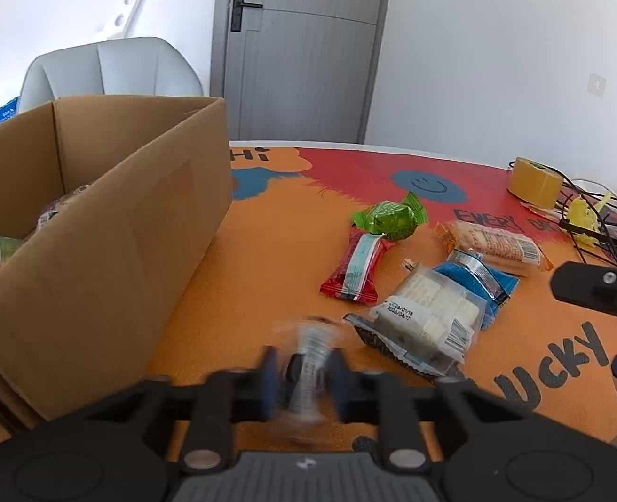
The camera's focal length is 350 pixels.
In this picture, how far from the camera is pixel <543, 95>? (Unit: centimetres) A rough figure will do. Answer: 70 centimetres
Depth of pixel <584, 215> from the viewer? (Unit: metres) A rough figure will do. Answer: 0.33 metres
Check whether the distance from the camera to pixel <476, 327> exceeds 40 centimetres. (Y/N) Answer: N
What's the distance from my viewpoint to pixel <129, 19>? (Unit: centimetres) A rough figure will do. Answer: 118 centimetres
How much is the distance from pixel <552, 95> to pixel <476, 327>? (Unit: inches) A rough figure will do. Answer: 34 inches
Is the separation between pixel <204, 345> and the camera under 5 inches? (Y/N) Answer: N
